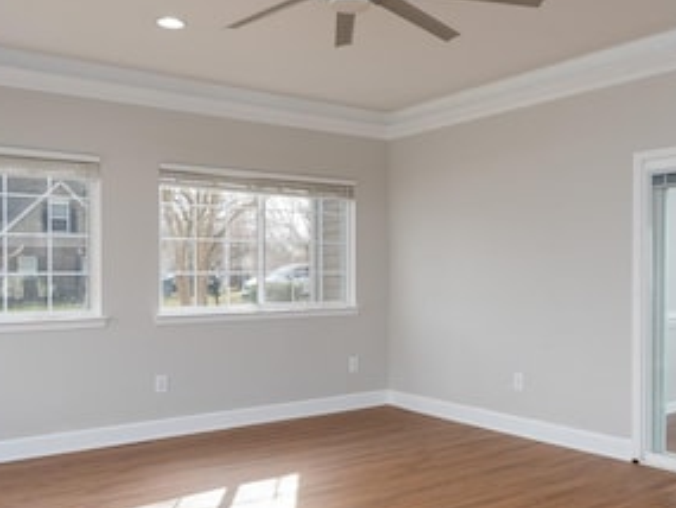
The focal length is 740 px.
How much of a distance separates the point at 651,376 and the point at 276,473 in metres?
2.44

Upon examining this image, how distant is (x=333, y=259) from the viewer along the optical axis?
670 centimetres

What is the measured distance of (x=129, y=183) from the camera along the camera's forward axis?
5.60 meters

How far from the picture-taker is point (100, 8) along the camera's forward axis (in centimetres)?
421

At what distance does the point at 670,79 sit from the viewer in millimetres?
4423

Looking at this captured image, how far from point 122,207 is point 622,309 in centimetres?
359

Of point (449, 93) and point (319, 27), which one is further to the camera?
point (449, 93)

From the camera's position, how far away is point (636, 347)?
15.0 feet

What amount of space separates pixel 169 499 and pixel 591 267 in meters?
3.03

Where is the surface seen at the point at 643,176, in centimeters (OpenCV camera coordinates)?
(199, -50, 457)

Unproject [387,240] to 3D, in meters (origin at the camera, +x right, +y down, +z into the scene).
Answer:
(0.49, -0.12, 6.83)

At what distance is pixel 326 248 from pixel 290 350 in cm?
98

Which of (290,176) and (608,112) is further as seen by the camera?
(290,176)

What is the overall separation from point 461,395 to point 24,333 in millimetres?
3264

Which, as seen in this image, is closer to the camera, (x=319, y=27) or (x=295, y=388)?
(x=319, y=27)

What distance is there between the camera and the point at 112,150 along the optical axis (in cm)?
553

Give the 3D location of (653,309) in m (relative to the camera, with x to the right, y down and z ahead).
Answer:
(2.03, 0.36, 4.53)

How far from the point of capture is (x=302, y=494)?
13.8ft

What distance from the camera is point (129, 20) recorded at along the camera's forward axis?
14.4ft

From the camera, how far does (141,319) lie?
18.5ft

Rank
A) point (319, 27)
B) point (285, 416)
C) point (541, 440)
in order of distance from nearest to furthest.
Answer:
point (319, 27)
point (541, 440)
point (285, 416)

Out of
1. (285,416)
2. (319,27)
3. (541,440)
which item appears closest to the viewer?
(319,27)

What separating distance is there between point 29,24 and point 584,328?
13.0 ft
